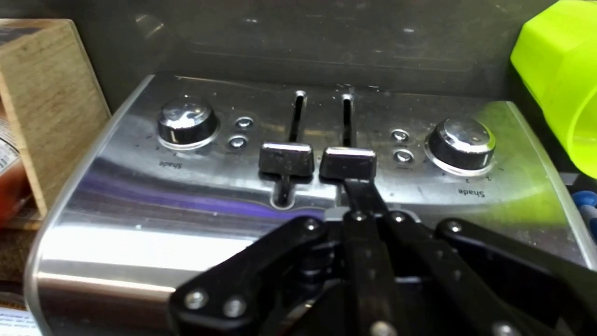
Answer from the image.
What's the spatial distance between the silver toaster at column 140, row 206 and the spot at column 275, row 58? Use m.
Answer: 0.174 m
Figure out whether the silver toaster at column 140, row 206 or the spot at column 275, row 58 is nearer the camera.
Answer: the silver toaster at column 140, row 206
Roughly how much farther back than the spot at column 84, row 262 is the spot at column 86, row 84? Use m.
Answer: 0.140 m
